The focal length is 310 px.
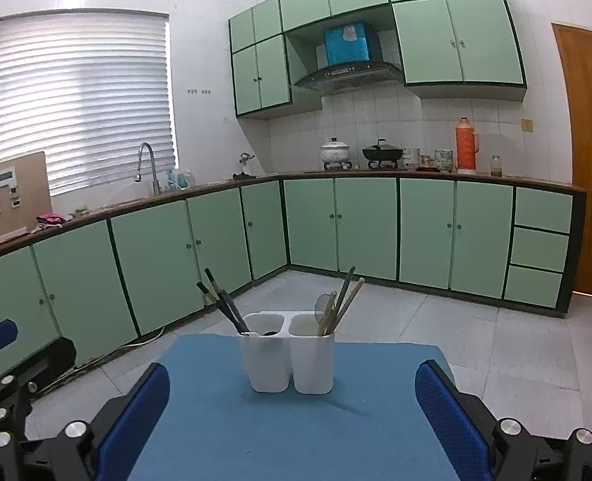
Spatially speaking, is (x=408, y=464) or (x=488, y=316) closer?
(x=408, y=464)

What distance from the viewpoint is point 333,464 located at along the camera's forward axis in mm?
319

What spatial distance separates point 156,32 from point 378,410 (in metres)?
2.762

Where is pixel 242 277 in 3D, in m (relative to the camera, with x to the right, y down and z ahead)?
(-0.375, 0.258, 2.133)

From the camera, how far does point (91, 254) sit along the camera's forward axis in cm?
128.3

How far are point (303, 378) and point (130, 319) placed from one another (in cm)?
139.2

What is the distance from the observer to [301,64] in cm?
231.2

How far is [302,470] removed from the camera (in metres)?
0.312

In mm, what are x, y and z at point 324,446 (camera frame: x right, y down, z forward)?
(40, 281, 351)

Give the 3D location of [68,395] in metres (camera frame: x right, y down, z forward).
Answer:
(-1.138, 0.726, 1.053)

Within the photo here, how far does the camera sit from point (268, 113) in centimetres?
261.4

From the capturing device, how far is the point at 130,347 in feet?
4.863

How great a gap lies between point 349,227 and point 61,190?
1.978m

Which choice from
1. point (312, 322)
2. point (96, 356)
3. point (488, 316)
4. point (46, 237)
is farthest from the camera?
point (488, 316)

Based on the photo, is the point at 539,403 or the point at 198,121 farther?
the point at 198,121

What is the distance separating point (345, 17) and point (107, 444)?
8.201 feet

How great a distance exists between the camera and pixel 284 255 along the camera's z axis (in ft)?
8.225

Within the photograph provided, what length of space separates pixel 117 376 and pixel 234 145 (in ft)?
6.994

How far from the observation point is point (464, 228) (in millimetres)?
1630

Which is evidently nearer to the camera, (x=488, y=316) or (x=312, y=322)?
(x=312, y=322)

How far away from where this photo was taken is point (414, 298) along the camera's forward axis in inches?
72.24

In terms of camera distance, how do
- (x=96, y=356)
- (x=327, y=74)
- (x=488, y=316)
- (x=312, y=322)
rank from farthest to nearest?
1. (x=327, y=74)
2. (x=488, y=316)
3. (x=96, y=356)
4. (x=312, y=322)

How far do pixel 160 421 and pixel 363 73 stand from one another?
2180 millimetres
